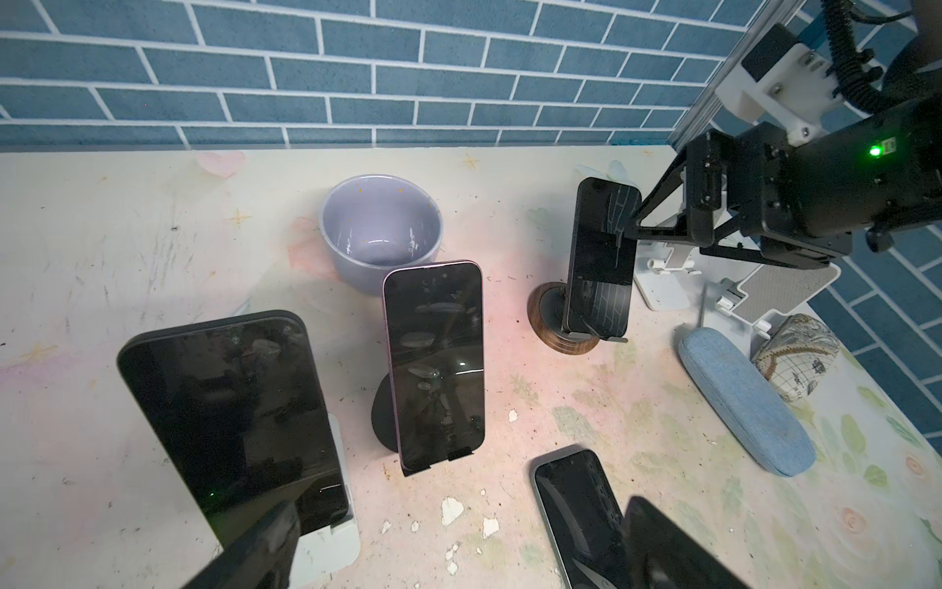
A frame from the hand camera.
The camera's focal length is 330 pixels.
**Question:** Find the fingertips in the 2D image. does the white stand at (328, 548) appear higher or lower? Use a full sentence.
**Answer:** The white stand at (328, 548) is lower in the 2D image.

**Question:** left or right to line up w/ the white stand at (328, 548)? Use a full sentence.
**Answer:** For alignment with the white stand at (328, 548), the direction of travel is left.

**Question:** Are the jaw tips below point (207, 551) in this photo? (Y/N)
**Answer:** N.

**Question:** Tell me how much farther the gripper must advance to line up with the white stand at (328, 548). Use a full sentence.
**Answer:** The forward distance from the fingertips along the gripper's axis to the white stand at (328, 548) is 9.1 cm.

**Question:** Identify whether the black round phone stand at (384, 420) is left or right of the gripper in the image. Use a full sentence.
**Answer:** Relative to my fingers, the black round phone stand at (384, 420) is on my left.

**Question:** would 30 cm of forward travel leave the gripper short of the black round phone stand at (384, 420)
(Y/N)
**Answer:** N

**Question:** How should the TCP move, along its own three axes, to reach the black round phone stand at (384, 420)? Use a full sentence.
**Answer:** In the end effector's own frame, reaching the black round phone stand at (384, 420) takes a move of 6.5 cm left, 12.3 cm down and 17.2 cm forward.

